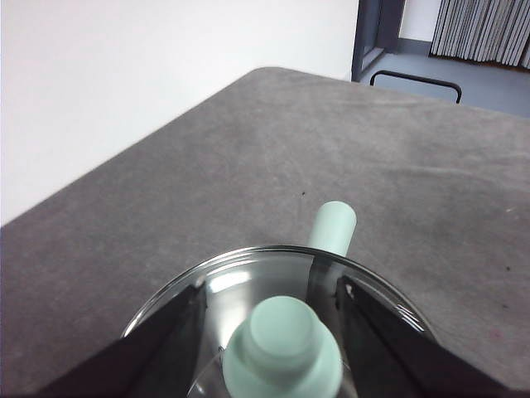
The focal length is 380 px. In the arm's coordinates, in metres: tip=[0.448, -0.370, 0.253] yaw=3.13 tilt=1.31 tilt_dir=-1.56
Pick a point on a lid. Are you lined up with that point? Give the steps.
Lid: at (281, 345)
Spot straight below the gripper: (280, 343)
Offset right in the picture ≈ 0.001 m
Offset up in the picture ≈ -0.001 m
Picture right, in the arm's axes = (cos(yaw), sin(yaw)) = (cos(3.13), sin(3.13)) = (-1.000, 0.012)
Picture up, in the arm's axes = (-sin(yaw), cos(yaw)) = (-0.012, -1.000)
Move = offset right × picture right + offset up × picture up = 0.001 × (-1.000, 0.012) + (-0.001) × (-0.012, -1.000) = (-0.001, 0.001) m
New position = tip + move = (0.448, -0.370) + (-0.001, 0.001) = (0.447, -0.369) m
Length of the move = √((-0.001)² + 0.001²) = 0.001 m
Lined up (within 0.02 m)? 0.001 < 0.02, so yes
